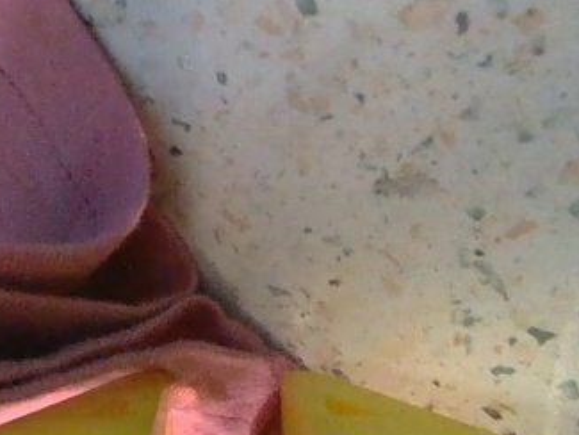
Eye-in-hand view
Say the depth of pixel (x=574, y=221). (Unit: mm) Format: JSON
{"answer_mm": 75}
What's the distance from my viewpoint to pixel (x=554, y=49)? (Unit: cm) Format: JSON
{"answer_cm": 6.8}
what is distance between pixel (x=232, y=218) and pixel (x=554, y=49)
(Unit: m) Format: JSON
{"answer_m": 0.043}
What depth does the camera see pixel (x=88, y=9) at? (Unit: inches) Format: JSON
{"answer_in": 3.3}
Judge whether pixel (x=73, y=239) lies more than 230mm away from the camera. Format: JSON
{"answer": false}
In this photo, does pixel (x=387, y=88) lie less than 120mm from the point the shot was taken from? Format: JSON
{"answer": true}
